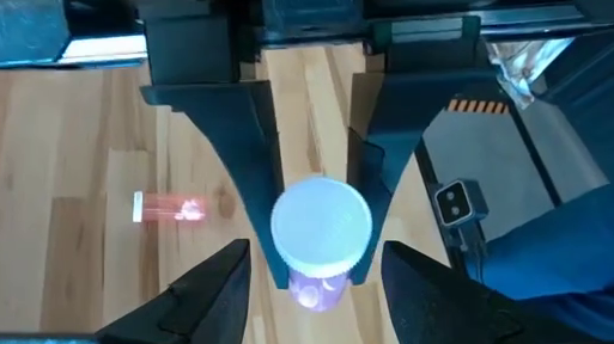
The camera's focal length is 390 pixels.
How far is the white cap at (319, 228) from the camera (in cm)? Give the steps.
Actual span ≈ 2.6 cm
Edges: (298, 271), (342, 182)
Span in pixels = √((342 - 298)² + (271 - 182)²) = 99 px
Distance = focal length · actual span / span in pixels = 390 · 2.6 / 99 = 10.2 cm
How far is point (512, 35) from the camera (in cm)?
12.1
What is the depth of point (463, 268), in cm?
45.0
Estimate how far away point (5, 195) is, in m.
0.323
